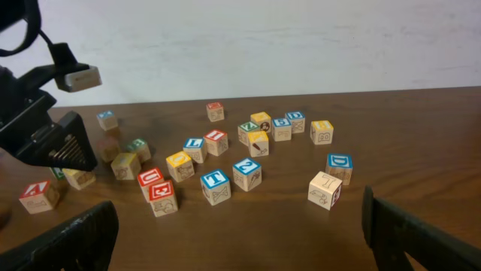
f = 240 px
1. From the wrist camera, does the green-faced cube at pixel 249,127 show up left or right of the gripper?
right
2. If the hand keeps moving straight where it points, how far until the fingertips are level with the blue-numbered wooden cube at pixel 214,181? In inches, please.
7.5 in
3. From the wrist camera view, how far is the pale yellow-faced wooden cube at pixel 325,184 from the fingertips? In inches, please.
9.1 in
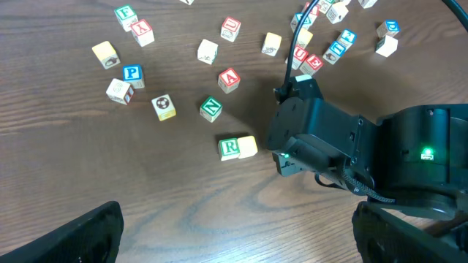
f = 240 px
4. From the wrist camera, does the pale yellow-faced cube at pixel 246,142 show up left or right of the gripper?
right
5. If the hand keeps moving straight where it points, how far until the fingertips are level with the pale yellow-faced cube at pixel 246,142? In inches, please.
11.2 in
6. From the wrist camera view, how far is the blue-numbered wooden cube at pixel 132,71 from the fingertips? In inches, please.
15.0 in
